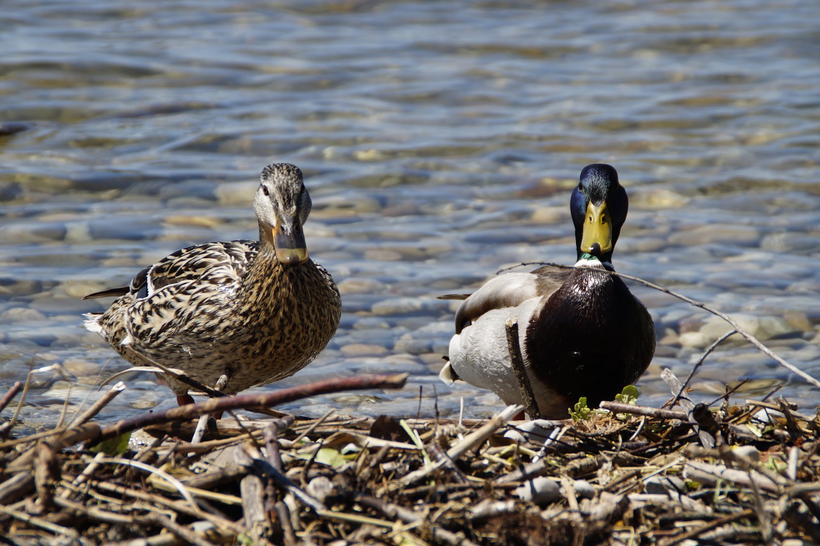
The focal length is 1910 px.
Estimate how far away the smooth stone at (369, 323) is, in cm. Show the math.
Edge pixels: (352, 325), (389, 324)
True span ≈ 26.5 cm
Span in pixels = √((389 − 352)² + (325 − 324)²) = 37 px
Distance = focal length × true span / span in pixels = 1910 × 26.5 / 37 = 1368.0 cm
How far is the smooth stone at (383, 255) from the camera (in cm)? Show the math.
Edge pixels: (363, 254), (402, 256)
True span ≈ 32.0 cm
Span in pixels = √((402 − 363)² + (256 − 254)²) = 39 px
Distance = focal length × true span / span in pixels = 1910 × 32.0 / 39 = 1567.2 cm
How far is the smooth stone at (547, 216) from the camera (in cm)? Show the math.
Edge pixels: (531, 215), (569, 215)
True span ≈ 34.7 cm
Span in pixels = 569 − 531 = 38 px
Distance = focal length × true span / span in pixels = 1910 × 34.7 / 38 = 1744.1 cm
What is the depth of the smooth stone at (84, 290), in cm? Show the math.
Edge pixels: (55, 289), (105, 288)
True span ≈ 37.6 cm
Span in pixels = √((105 − 55)² + (289 − 288)²) = 50 px
Distance = focal length × true span / span in pixels = 1910 × 37.6 / 50 = 1436.3 cm
